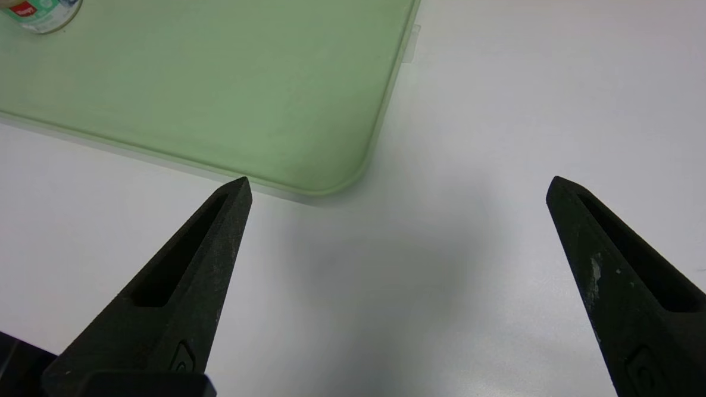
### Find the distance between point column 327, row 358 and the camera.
221 mm

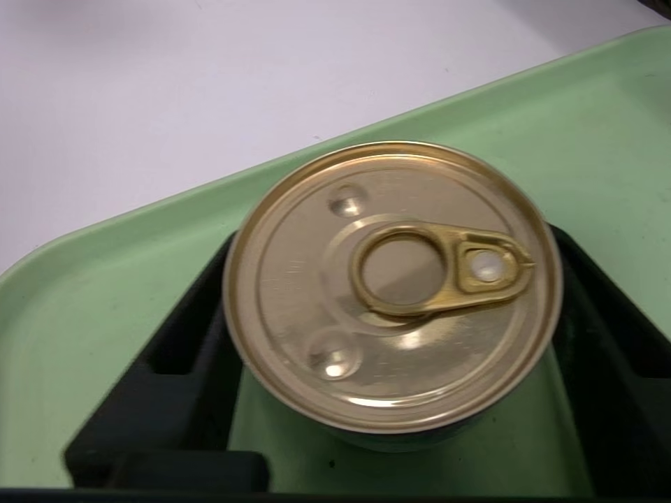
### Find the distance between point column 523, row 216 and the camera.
86 mm

